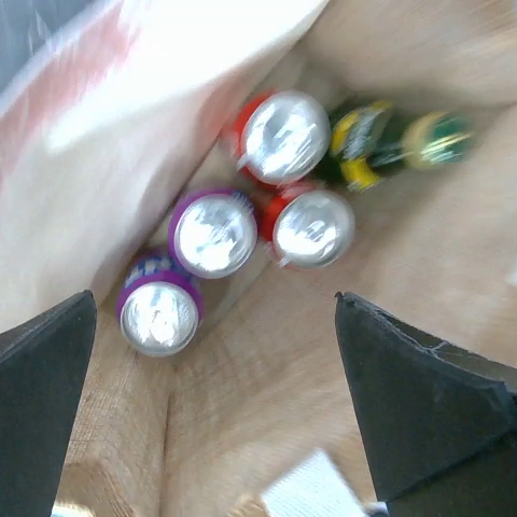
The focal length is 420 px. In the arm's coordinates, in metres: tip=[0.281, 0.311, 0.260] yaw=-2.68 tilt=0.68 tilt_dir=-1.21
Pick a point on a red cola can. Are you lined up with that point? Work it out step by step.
Red cola can: at (276, 139)
Where the gripper would land if lowered straight down: (198, 242)
Offset right in the picture ≈ 0.050 m
Offset up in the picture ≈ 0.068 m
Picture right, in the arm's axes = (cos(yaw), sin(yaw)) = (cos(-2.68), sin(-2.68)) = (-0.895, -0.445)
Picture up, in the arm's axes = (-sin(yaw), cos(yaw)) = (0.445, -0.895)
Move = offset right × picture right + offset up × picture up = 0.050 × (-0.895, -0.445) + 0.068 × (0.445, -0.895) = (-0.014, -0.083) m
New position = tip + move = (0.281, 0.311) + (-0.014, -0.083) = (0.267, 0.228) m
Distance to move = √((-0.014)² + (-0.083)²) = 0.084 m
Lined up (within 0.02 m)? 0.084 ≥ 0.02, so no
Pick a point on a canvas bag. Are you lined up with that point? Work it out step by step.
Canvas bag: at (187, 433)
Where the gripper would land if lowered straight down: (198, 242)
Offset right in the picture ≈ -0.009 m
Offset up in the picture ≈ -0.131 m
Picture right, in the arm's axes = (cos(yaw), sin(yaw)) = (cos(-2.68), sin(-2.68)) = (-0.895, -0.445)
Picture up, in the arm's axes = (-sin(yaw), cos(yaw)) = (0.445, -0.895)
Move = offset right × picture right + offset up × picture up = -0.009 × (-0.895, -0.445) + (-0.131) × (0.445, -0.895) = (-0.050, 0.121) m
New position = tip + move = (0.281, 0.311) + (-0.050, 0.121) = (0.231, 0.432) m
Distance to move = √((-0.050)² + 0.121²) = 0.131 m
Lined up (within 0.02 m)? 0.131 ≥ 0.02, so no
